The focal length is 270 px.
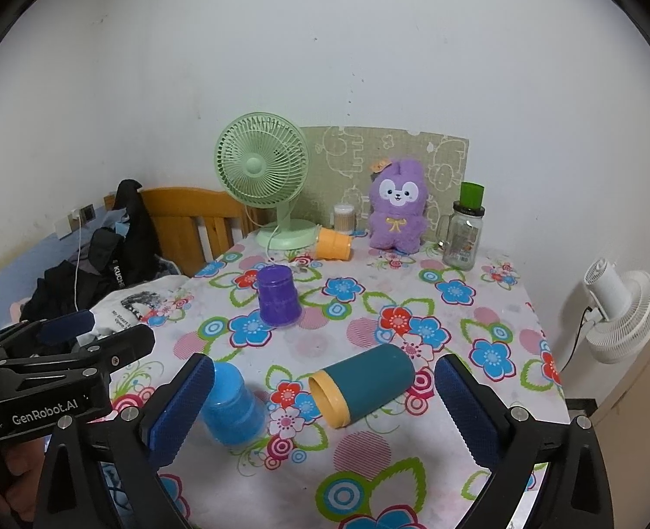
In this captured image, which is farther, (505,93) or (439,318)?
(505,93)

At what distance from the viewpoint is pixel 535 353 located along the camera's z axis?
0.312 m

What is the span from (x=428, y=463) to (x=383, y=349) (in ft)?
0.466

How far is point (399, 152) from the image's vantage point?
61.3cm

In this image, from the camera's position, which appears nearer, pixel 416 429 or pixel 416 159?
pixel 416 429

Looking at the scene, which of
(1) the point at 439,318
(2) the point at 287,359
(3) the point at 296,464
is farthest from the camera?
(1) the point at 439,318

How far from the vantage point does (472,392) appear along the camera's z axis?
7.3 cm

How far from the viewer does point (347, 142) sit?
642 millimetres

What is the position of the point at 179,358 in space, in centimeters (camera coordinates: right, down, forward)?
(-21.7, 13.7, 33.7)

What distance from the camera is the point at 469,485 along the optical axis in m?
0.169

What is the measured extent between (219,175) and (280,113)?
26.0 cm

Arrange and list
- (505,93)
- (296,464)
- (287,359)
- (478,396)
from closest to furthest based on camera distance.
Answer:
(478,396) < (296,464) < (287,359) < (505,93)

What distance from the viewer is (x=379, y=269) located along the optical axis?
0.553 meters

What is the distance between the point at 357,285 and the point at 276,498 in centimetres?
38.8

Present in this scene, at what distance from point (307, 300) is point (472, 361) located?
0.287 m

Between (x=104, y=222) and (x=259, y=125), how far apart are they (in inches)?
37.42

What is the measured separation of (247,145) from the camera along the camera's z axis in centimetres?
50.1

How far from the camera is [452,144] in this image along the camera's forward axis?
0.556 meters

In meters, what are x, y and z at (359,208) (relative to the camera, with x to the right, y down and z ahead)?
(0.093, -0.153, 0.718)

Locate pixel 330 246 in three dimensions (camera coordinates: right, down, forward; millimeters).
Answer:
(11, -38, 562)

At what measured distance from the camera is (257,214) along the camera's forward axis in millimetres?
784

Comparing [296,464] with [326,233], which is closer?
[296,464]

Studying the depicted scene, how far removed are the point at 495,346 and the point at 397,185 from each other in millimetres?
407
